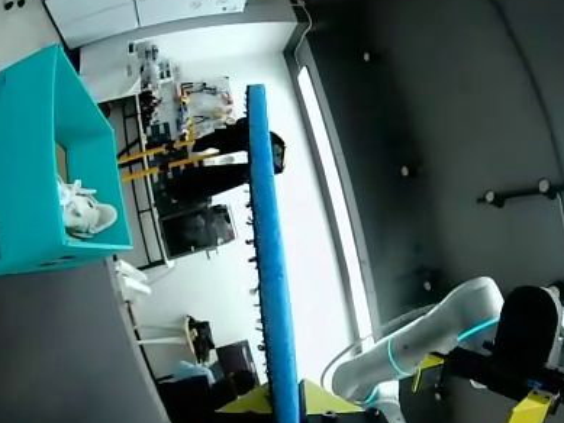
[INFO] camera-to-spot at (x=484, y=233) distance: 2.25 metres
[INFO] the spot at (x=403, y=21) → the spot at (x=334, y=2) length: 0.94 metres
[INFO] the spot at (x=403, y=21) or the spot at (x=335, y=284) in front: the spot at (x=403, y=21)
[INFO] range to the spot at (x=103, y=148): 0.63 metres
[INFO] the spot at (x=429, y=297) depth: 3.10 metres
